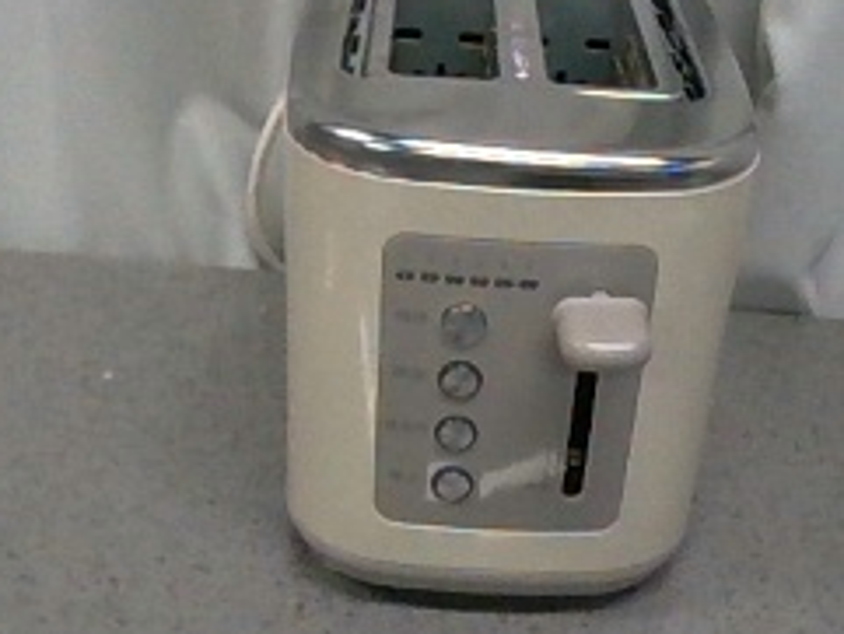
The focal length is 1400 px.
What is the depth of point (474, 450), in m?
0.462
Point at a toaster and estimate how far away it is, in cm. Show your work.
Location: (520, 145)
Edge pixels: (288, 248), (732, 277)
Span in pixels = sqrt((732 - 288)**2 + (277 - 248)**2) = 445 px
Real span ~ 14.1 cm
Distance = focal length * real span / span in pixels = 1400 * 14.1 / 445 = 44.4 cm
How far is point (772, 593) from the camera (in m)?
0.534
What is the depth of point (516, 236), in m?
0.418
